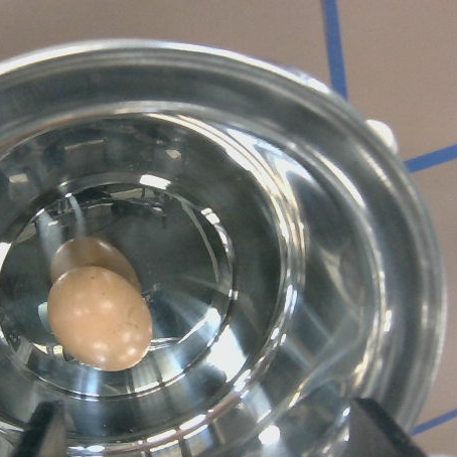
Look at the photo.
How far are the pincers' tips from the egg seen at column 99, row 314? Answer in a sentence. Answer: From the end effector fingertips to the egg seen at column 99, row 314 it is 7.7 centimetres.
